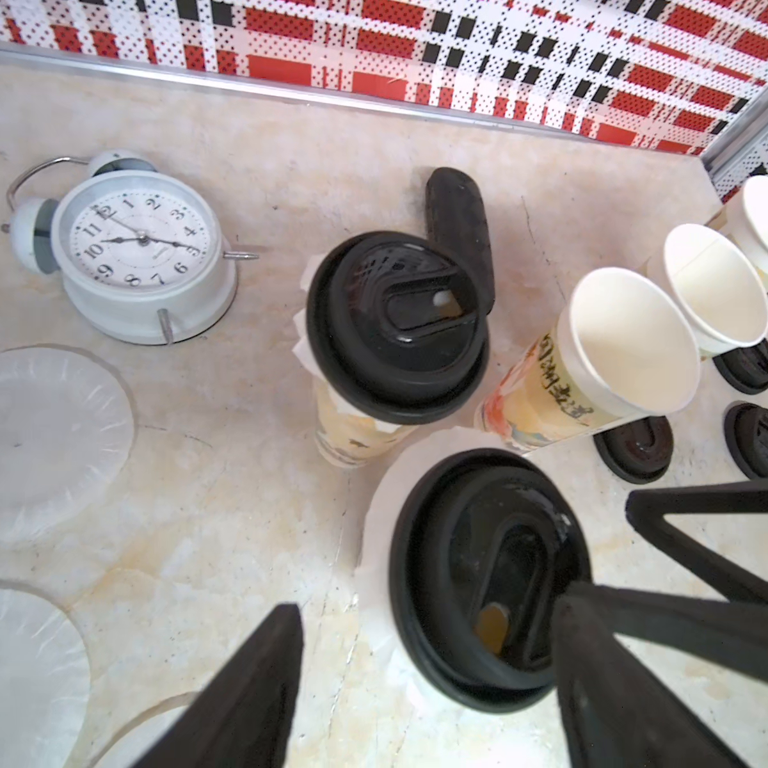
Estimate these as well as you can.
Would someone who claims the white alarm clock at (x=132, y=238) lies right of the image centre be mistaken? yes
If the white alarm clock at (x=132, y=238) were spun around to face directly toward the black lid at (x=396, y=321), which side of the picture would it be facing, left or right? right
